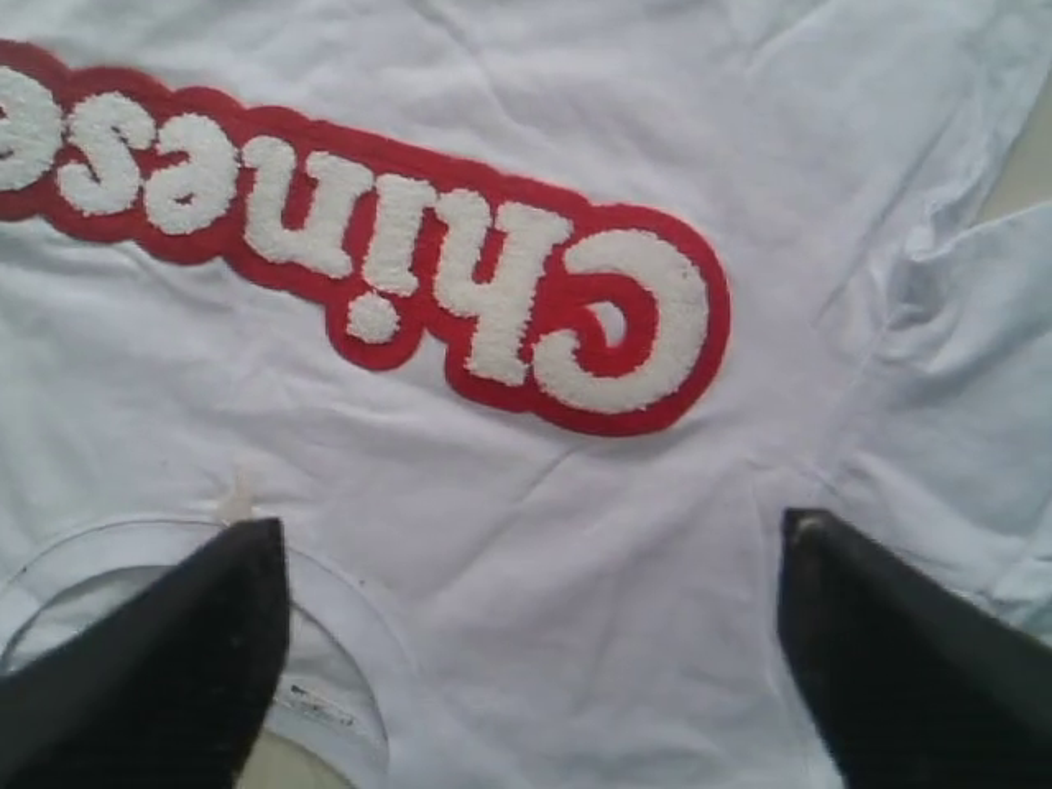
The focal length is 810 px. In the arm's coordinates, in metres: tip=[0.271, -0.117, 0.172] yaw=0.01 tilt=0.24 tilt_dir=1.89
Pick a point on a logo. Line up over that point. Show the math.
Logo: at (378, 247)
Spot straight below the gripper: (564, 380)
Error right in the image ≈ -0.071 m
Error up in the image ≈ 0.049 m
Image right, in the arm's axes = (cos(yaw), sin(yaw)) = (cos(0.01), sin(0.01)) = (1.000, 0.010)
Image up, in the arm's axes = (-sin(yaw), cos(yaw)) = (-0.010, 1.000)
Move = error right × image right + error up × image up = -0.071 × (1.000, 0.010) + 0.049 × (-0.010, 1.000) = (-0.071, 0.048) m
New position = tip + move = (0.271, -0.117) + (-0.071, 0.048) = (0.200, -0.069) m
Distance to move = √((-0.071)² + 0.048²) = 0.086 m
Lined up already (within 0.02 m)? 0.086 ≥ 0.02, so no
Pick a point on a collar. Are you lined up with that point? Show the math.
Collar: at (354, 641)
Spot straight below the gripper: (564, 380)
Error right in the image ≈ -0.082 m
Error up in the image ≈ -0.107 m
Image right, in the arm's axes = (cos(yaw), sin(yaw)) = (cos(0.01), sin(0.01)) = (1.000, 0.010)
Image up, in the arm's axes = (-sin(yaw), cos(yaw)) = (-0.010, 1.000)
Move = error right × image right + error up × image up = -0.082 × (1.000, 0.010) + (-0.107) × (-0.010, 1.000) = (-0.081, -0.108) m
New position = tip + move = (0.271, -0.117) + (-0.081, -0.108) = (0.190, -0.225) m
Distance to move = √((-0.081)² + (-0.108)²) = 0.135 m
Lined up (within 0.02 m)? 0.135 ≥ 0.02, so no
